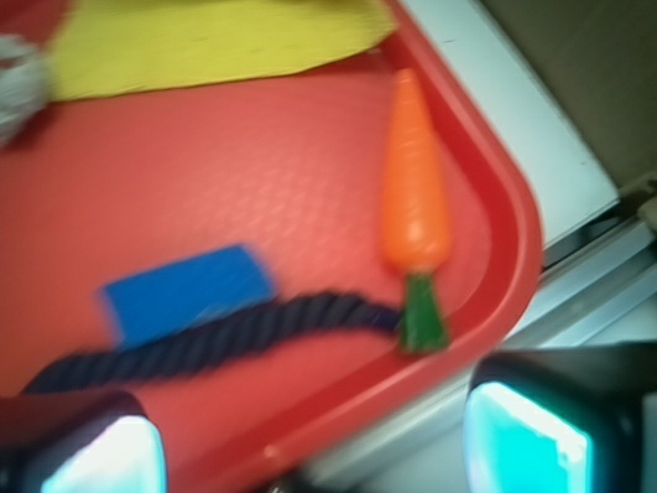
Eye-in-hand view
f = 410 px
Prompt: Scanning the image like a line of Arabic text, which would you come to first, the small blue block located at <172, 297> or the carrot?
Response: the carrot

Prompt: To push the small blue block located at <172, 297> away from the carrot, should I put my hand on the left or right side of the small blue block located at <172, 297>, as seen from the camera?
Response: right

